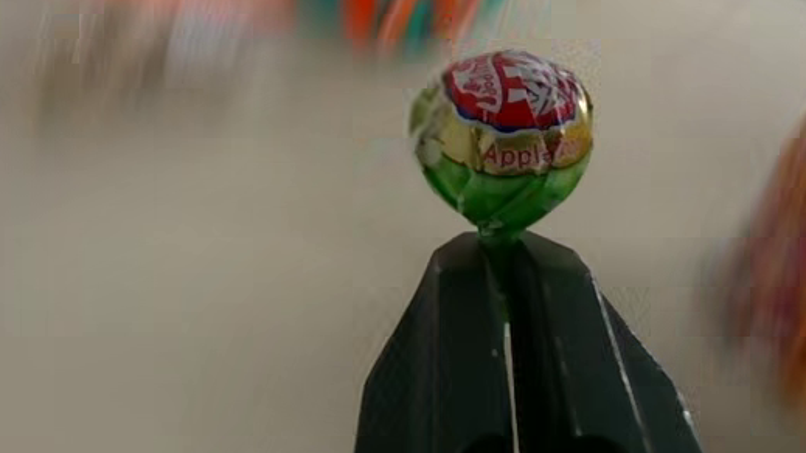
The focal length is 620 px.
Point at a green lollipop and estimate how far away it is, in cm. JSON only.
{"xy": [503, 140], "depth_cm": 8.2}
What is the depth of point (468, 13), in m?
0.415
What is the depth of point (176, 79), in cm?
32.1
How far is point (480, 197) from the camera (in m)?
0.085
